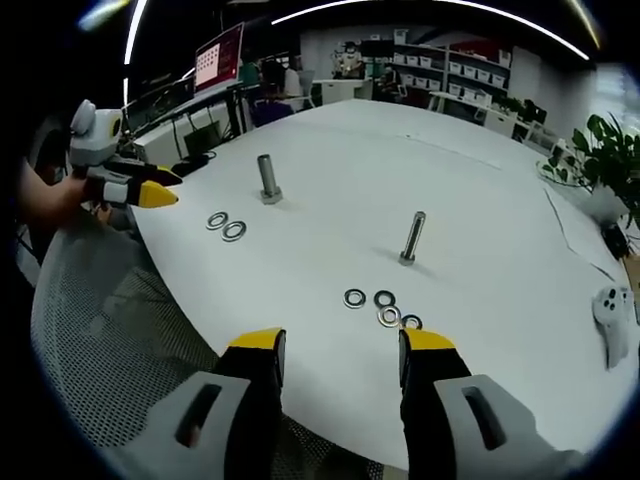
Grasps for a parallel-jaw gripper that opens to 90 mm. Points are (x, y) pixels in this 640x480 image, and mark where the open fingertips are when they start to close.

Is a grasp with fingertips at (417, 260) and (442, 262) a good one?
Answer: No

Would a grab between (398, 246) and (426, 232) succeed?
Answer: Yes

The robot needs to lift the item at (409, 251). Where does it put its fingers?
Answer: [[391, 233], [434, 245]]

